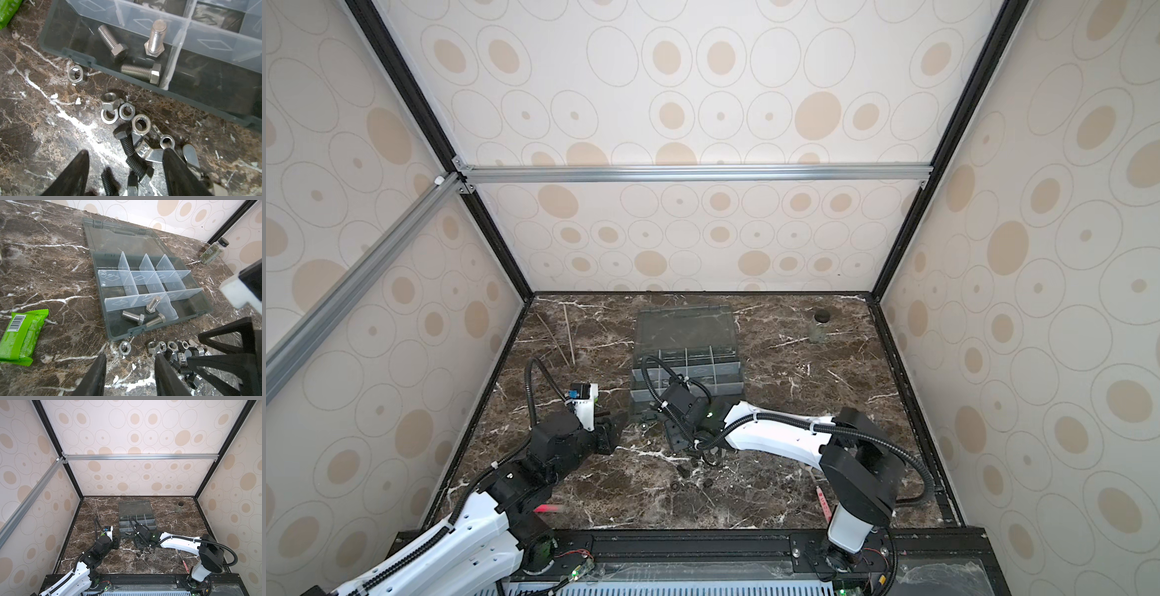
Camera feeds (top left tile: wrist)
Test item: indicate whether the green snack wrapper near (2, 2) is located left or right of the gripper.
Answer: left
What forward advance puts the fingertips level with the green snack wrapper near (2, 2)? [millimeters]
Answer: 162 mm
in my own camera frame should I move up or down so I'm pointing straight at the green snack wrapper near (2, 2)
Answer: up
